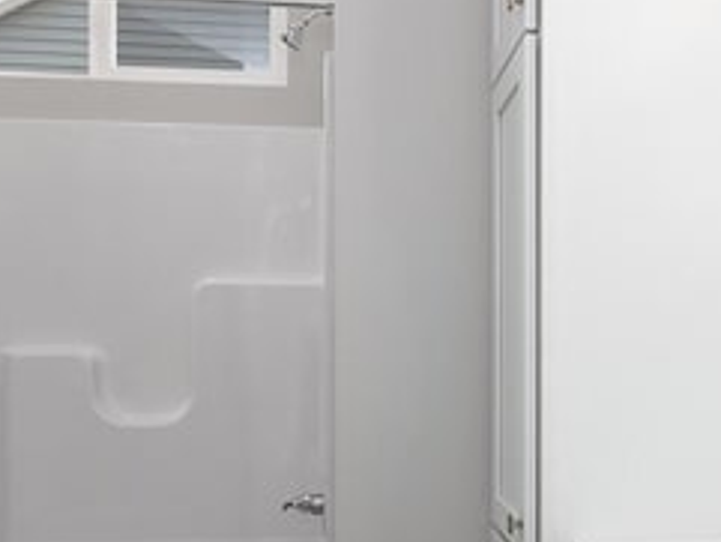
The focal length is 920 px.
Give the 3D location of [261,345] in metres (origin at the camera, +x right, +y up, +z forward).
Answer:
(-0.28, -0.23, 2.74)

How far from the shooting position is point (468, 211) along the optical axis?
5.84 feet

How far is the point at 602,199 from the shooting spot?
4.45ft

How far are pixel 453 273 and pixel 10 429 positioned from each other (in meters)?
1.55

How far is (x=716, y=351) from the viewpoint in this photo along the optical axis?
1.35 metres

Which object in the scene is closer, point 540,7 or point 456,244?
point 540,7

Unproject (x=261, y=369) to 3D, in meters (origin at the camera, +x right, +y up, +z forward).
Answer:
(-0.28, -0.30, 2.73)

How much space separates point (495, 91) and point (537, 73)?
331 mm

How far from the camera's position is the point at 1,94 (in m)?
2.93

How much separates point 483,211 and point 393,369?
1.16ft

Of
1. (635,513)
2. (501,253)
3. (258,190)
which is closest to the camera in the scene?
(635,513)

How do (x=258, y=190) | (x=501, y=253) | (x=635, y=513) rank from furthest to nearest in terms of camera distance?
(x=258, y=190) → (x=501, y=253) → (x=635, y=513)

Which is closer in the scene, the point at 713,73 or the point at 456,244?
the point at 713,73

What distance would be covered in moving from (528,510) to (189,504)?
156 centimetres

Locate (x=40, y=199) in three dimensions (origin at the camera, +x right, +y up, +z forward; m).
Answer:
(-0.89, 0.19, 2.78)

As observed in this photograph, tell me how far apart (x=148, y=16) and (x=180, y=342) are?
1.09m

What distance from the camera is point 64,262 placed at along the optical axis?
2.76 metres

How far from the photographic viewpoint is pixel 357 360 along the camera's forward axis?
1.74 metres

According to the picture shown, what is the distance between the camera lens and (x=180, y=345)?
276cm

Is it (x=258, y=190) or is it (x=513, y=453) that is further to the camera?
(x=258, y=190)

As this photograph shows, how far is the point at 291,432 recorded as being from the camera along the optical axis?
272 centimetres

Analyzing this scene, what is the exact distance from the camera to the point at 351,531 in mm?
1715

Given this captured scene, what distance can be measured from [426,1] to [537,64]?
478 millimetres
